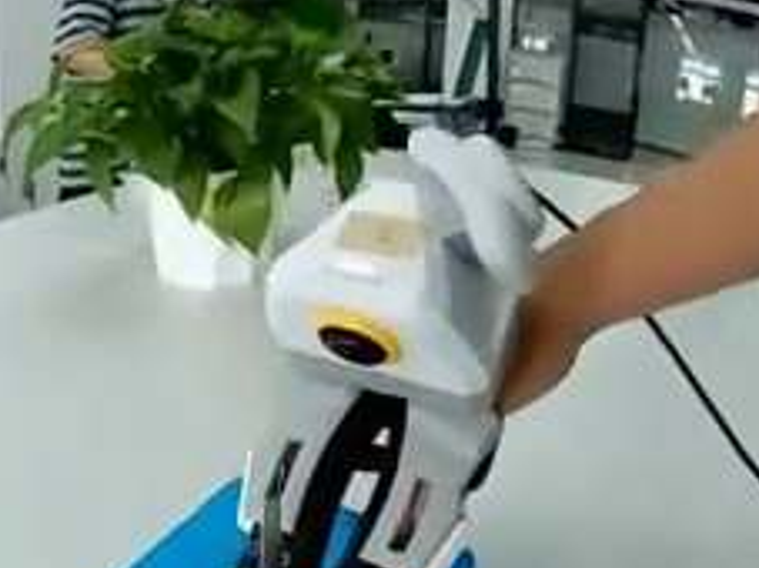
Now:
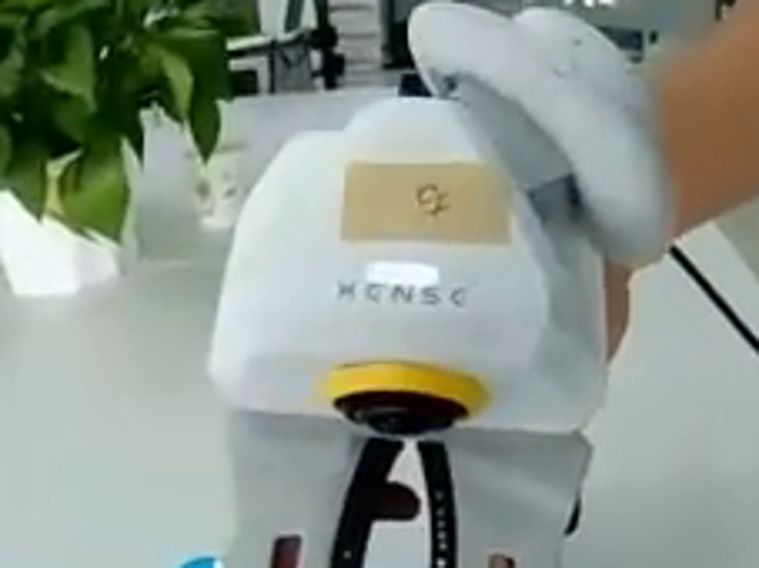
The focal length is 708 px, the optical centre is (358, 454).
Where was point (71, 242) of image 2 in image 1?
[216, 246]
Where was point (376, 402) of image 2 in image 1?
[339, 335]
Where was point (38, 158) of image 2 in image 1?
[202, 170]
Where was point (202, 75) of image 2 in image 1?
[349, 128]
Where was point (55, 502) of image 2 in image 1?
[152, 439]
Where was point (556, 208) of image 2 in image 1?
[464, 259]
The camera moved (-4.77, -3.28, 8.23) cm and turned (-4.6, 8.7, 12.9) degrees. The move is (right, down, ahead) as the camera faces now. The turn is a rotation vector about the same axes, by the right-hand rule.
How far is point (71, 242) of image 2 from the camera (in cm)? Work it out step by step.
In image 1: (216, 246)
Lens distortion: too large to triangulate
Depth ≈ 57.4 cm
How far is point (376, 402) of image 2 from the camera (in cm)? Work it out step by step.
In image 1: (339, 335)
Lens distortion: small
Without the rotation = (339, 335) rotated by (4.6, -8.7, -12.9) degrees = (196, 293)
Shift in x = 196 - 376 = -180 px
Pixels from centre = 196 - 358 = -162 px
Depth = (focal length * move right - pixels from centre * move ahead) / shift = (708 * (-4.77) - (-162) * 8.23) / (-180) = (-3377.16 - (-1333.26)) / (-180) = -2043.9 / (-180) = 11.4 cm
